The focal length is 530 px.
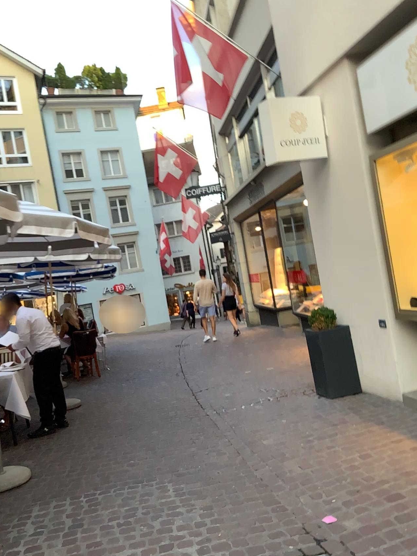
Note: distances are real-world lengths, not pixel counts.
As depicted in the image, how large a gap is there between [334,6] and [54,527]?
15.6 ft

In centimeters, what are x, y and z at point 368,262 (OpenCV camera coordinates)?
(144, -14, 475)

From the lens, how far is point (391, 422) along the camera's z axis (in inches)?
169

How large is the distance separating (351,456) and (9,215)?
2794 millimetres

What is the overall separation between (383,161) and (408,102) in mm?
781

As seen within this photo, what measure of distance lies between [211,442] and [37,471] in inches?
58.8

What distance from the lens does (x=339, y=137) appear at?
5008 mm

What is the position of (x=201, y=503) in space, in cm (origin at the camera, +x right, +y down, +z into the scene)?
(-4, 144, 336)

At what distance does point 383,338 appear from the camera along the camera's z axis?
15.5ft

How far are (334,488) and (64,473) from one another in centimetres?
221

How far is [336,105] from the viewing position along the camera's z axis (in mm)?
5002

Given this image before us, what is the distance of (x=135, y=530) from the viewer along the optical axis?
3.11 meters

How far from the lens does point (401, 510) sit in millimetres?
2880

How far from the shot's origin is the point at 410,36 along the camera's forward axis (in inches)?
150

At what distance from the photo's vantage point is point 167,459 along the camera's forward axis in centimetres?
427

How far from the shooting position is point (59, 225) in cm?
377

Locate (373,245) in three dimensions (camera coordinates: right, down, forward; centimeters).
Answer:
(145, -29, 463)
